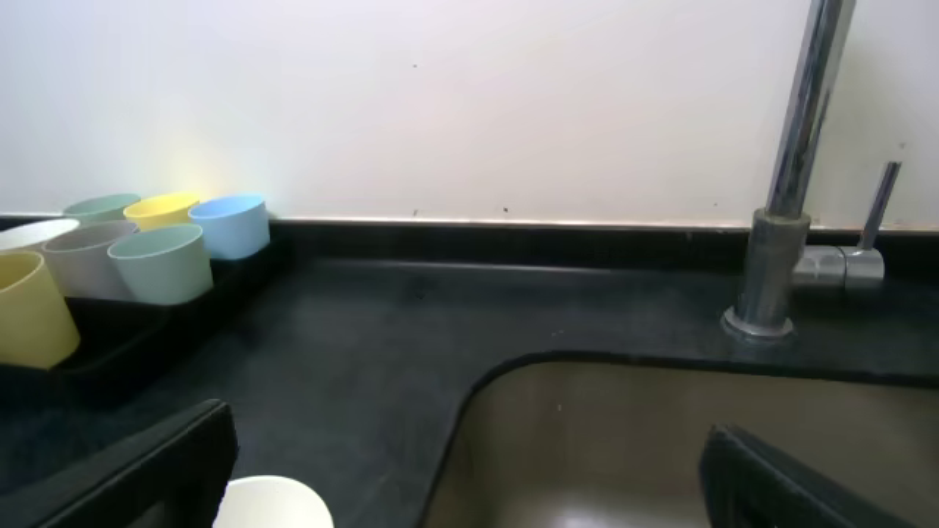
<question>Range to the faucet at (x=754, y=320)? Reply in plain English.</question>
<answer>The z-distance from the camera to the faucet at (x=754, y=320) is 373 mm.</answer>
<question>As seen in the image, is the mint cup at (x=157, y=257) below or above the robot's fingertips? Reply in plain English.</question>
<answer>The mint cup at (x=157, y=257) appears above the robot's fingertips in the image.</answer>
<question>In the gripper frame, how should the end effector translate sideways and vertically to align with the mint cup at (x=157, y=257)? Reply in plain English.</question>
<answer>The sideways and vertical offset from the gripper's axis to the mint cup at (x=157, y=257) is 265 mm to the left and 105 mm down.</answer>
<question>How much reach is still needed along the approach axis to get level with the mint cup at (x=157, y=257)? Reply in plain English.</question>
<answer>The along-axis distance from the fingertips to the mint cup at (x=157, y=257) works out to 282 mm.</answer>
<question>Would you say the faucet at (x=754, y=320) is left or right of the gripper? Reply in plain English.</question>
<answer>With the gripper as reference, the faucet at (x=754, y=320) sits to the right.</answer>
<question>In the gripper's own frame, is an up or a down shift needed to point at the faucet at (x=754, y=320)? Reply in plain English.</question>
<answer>For pointing at the faucet at (x=754, y=320), the required vertical shift in the gripper's frame is down.</answer>
